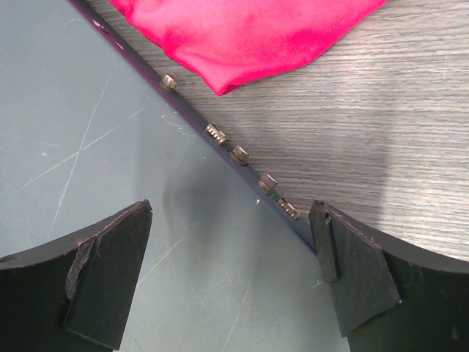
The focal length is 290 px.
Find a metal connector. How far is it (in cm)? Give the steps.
Pixel: (217, 135)
Edge pixels: (208, 124), (227, 144)
Size in pixels = √((227 - 208)² + (144 - 124)²) = 28 px
Real size ≈ 1.7 cm
Distance = focal length × real size / size in pixels = 290 × 1.7 / 28 = 17.6 cm
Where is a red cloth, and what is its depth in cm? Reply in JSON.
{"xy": [237, 43], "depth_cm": 17.2}
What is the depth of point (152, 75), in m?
0.195
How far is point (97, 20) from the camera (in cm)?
20.4
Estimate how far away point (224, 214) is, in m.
0.163
